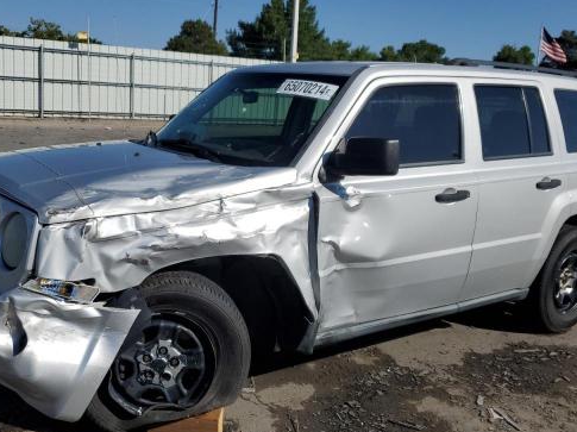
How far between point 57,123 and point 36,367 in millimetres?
21343

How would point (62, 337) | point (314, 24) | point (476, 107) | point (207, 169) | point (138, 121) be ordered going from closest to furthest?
point (62, 337)
point (207, 169)
point (476, 107)
point (138, 121)
point (314, 24)

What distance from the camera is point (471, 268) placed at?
446cm

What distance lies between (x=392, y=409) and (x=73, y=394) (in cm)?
187

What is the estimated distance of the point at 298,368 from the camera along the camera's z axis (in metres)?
4.41

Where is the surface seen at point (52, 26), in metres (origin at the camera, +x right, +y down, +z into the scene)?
(-17.27, -13.87, 49.55)

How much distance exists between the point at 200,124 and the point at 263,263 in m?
1.29

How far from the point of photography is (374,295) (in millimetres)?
3957

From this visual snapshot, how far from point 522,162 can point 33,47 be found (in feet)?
72.5

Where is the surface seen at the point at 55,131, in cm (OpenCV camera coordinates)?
(-676, -245, 1956)

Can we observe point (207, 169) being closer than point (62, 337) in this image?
No

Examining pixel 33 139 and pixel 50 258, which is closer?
pixel 50 258

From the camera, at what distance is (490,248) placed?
4.53m

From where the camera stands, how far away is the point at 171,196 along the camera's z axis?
3135mm

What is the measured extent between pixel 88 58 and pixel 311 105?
22355mm

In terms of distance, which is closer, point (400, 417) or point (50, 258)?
point (50, 258)

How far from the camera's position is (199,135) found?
4.27 metres

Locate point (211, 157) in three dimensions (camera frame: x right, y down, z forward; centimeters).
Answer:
(-44, -33, 386)

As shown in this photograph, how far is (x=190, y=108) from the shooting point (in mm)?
4677

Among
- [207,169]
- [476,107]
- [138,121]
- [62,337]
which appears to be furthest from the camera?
[138,121]

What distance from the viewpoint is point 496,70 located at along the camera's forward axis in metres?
4.82

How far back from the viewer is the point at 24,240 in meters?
2.98

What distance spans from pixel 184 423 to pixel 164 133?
1.97 metres
